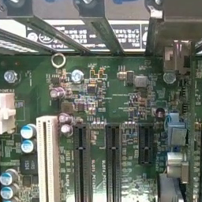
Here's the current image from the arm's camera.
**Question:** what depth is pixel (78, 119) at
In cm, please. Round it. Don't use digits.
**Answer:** twenty centimetres

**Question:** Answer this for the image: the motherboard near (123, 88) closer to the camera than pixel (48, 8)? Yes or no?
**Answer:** no

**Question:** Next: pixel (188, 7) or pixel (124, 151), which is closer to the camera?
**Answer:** pixel (188, 7)

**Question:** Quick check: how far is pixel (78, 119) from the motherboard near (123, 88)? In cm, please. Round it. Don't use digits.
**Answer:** four centimetres

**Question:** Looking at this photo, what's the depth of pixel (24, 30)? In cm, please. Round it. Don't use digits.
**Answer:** thirteen centimetres

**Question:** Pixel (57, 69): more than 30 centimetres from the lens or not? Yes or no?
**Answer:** no

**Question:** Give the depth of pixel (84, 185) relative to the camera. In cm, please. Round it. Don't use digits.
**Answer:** twenty centimetres

